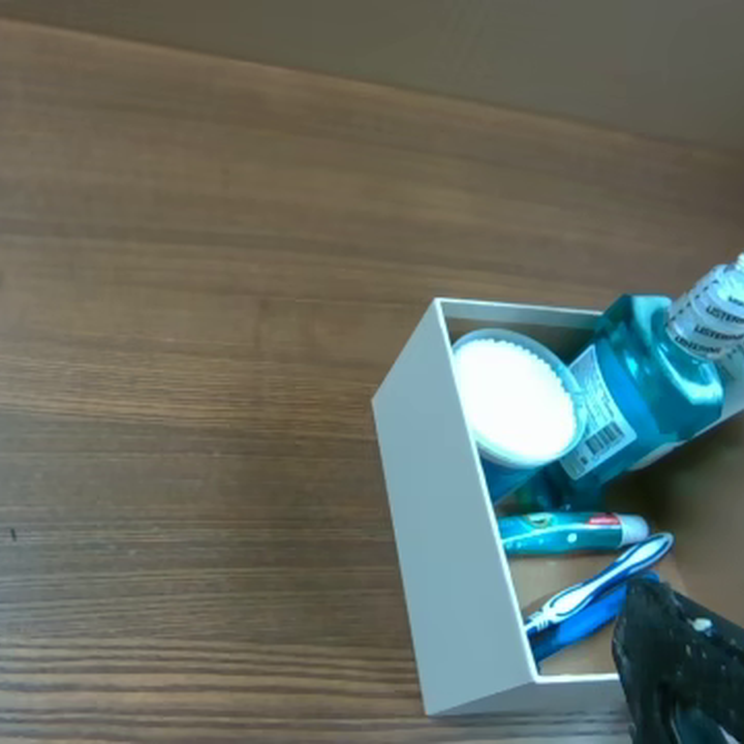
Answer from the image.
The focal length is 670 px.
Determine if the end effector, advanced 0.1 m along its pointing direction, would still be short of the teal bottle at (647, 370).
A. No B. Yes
B
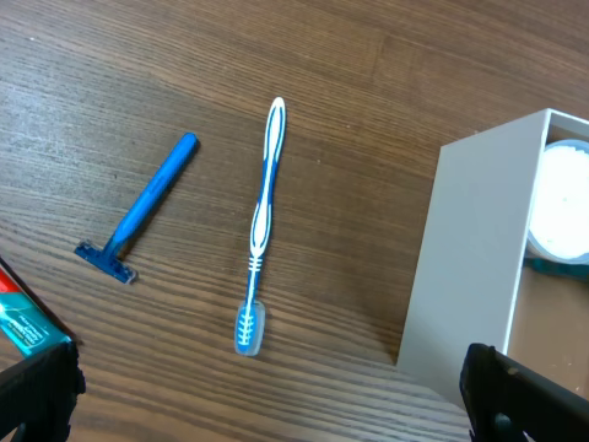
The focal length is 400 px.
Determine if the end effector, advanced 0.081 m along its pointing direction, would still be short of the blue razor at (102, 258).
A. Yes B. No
A
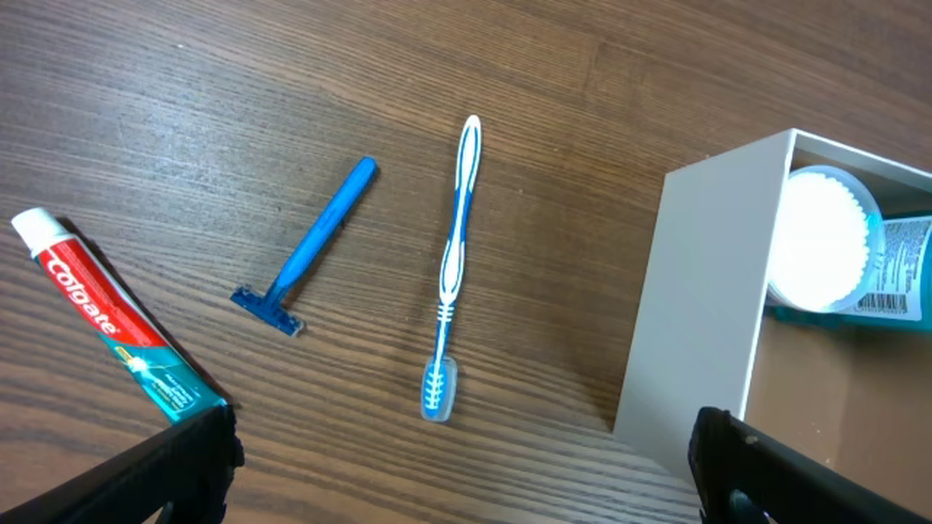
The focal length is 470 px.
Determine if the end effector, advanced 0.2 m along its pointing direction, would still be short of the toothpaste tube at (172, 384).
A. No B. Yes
A
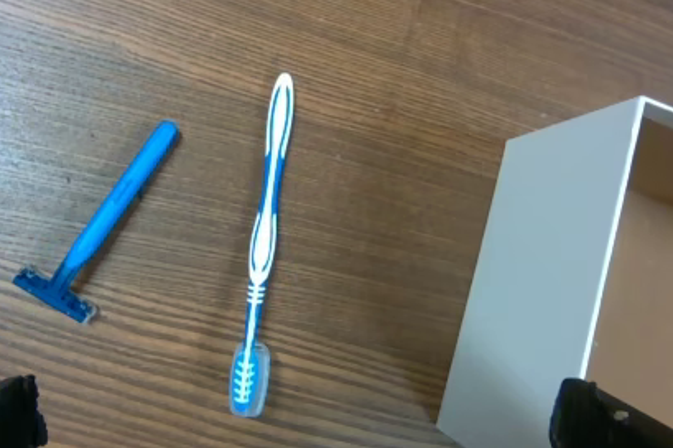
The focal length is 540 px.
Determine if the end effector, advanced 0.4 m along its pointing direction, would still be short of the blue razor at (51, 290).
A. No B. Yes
A
